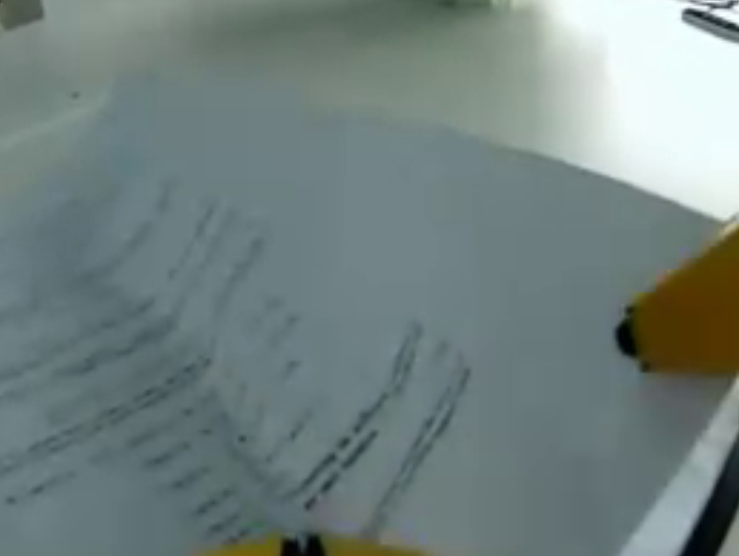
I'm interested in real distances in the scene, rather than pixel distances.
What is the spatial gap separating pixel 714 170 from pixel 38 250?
1.126 ft

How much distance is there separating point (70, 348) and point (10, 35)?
0.824m

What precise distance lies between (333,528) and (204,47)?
51.7cm

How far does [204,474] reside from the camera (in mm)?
132

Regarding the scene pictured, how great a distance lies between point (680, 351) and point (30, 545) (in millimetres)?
137

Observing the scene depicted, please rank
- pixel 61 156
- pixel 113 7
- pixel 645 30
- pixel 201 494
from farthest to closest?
pixel 113 7, pixel 645 30, pixel 61 156, pixel 201 494

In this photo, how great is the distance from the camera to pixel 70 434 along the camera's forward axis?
142 mm

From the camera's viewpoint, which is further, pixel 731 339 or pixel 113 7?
pixel 113 7

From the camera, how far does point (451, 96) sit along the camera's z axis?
1.261 feet

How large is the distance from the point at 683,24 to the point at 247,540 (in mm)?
826

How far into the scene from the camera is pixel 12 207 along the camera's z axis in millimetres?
245

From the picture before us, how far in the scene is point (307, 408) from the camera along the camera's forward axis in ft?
0.472

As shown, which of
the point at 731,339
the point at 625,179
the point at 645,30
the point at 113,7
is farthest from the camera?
the point at 113,7

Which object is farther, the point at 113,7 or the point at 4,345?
the point at 113,7

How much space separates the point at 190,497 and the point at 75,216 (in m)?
0.157

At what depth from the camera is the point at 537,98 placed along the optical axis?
38.7 cm

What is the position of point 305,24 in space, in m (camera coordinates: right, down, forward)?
(-0.063, -0.265, 0.591)

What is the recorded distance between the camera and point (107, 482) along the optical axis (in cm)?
12.9

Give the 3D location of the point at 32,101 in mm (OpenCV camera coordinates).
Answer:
(-275, -147, 429)

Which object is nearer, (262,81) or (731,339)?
(731,339)

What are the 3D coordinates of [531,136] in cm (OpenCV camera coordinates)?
(9.3, -8.0, 33.0)

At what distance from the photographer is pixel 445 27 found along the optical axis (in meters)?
0.566

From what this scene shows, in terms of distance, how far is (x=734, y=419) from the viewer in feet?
0.497
